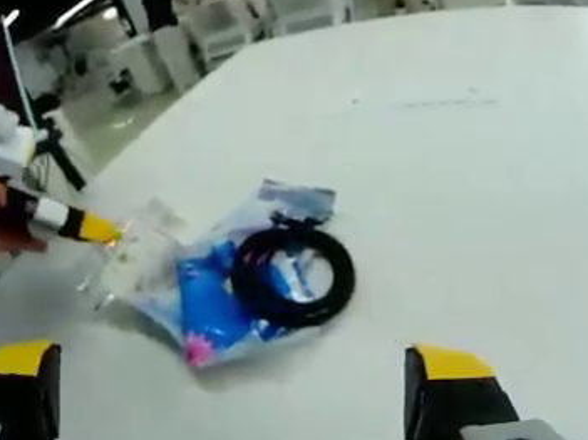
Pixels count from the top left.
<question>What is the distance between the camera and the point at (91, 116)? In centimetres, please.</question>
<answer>394.2 cm</answer>
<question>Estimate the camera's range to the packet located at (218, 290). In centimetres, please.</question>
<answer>31.4 cm</answer>
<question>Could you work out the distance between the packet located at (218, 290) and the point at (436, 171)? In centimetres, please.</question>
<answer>26.5 cm</answer>
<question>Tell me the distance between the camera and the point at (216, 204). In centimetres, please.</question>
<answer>45.5 cm</answer>
